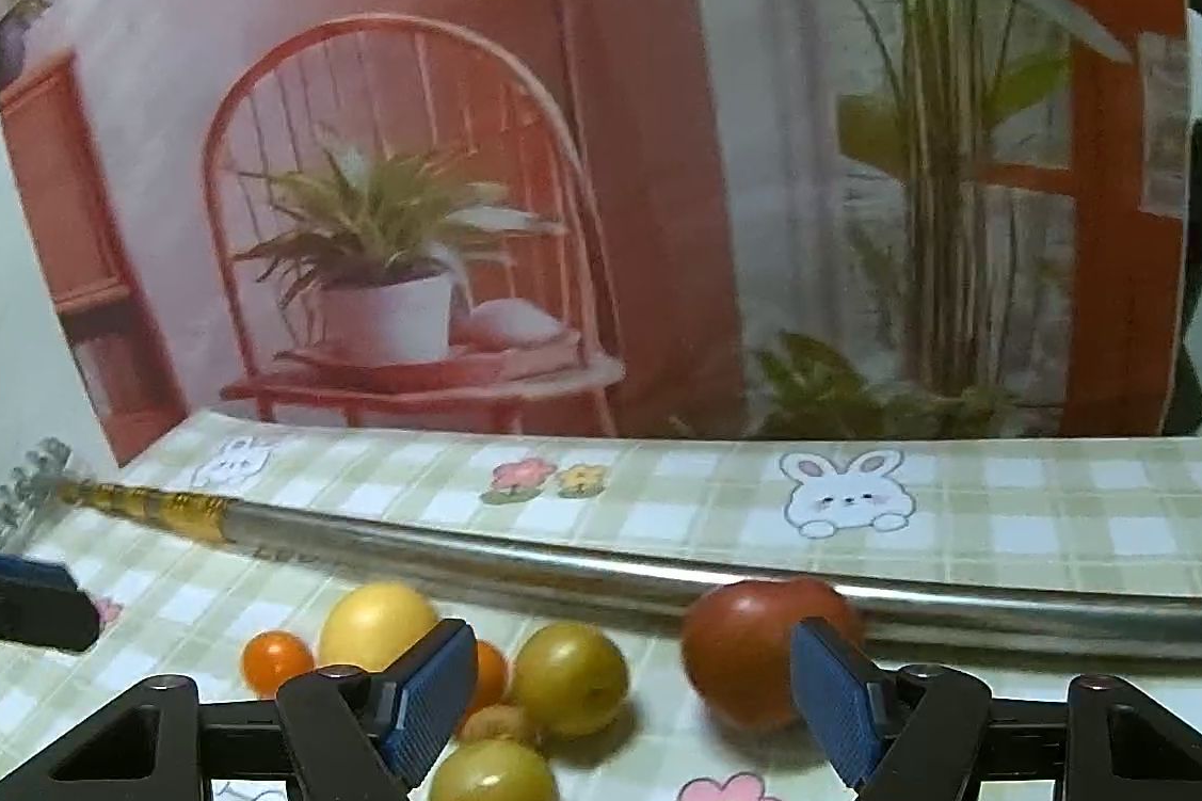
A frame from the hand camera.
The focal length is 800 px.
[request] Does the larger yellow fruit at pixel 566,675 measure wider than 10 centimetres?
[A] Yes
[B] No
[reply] [B] No
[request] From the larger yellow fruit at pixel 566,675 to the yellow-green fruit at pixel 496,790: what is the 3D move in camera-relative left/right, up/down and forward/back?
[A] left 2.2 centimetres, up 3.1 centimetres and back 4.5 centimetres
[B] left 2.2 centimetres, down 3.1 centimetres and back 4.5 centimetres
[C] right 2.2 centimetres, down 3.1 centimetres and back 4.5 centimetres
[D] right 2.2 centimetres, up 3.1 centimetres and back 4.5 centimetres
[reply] [B] left 2.2 centimetres, down 3.1 centimetres and back 4.5 centimetres
